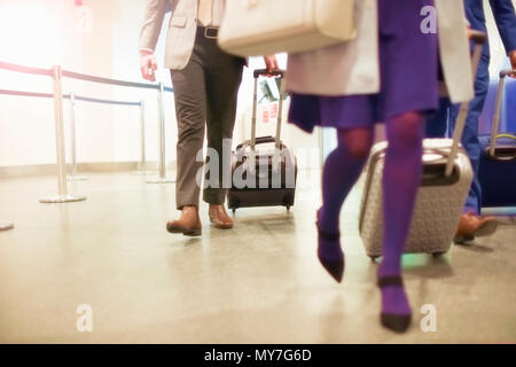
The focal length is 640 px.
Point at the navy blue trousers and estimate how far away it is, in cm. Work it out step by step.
Pixel: (470, 130)
Edge pixels: (464, 211), (483, 55)
Span in pixels = √((483 − 464)² + (211 − 55)²) = 157 px
Real span ≈ 76.6 cm
Depth = focal length × real span / span in pixels = 640 × 76.6 / 157 = 312.3 cm
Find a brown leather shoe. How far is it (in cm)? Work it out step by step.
Pixel: (474, 227)
Edge pixels: (455, 233), (495, 221)
Span in pixels = √((495 − 455)² + (233 − 221)²) = 42 px
Real span ≈ 19.3 cm
Depth = focal length × real span / span in pixels = 640 × 19.3 / 42 = 294.1 cm
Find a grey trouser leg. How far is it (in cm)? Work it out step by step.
Pixel: (201, 110)
Edge pixels: (192, 204), (212, 39)
Span in pixels = √((212 − 192)² + (204 − 39)²) = 166 px
Real span ≈ 81.8 cm
Depth = focal length × real span / span in pixels = 640 × 81.8 / 166 = 315.4 cm
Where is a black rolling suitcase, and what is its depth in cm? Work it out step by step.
Pixel: (263, 165)
Edge pixels: (259, 205), (274, 71)
Span in pixels = √((274 − 259)² + (205 − 71)²) = 135 px
Real span ≈ 79.8 cm
Depth = focal length × real span / span in pixels = 640 × 79.8 / 135 = 378.3 cm
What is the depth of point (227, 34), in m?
2.095
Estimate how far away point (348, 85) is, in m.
2.076
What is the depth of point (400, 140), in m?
2.031
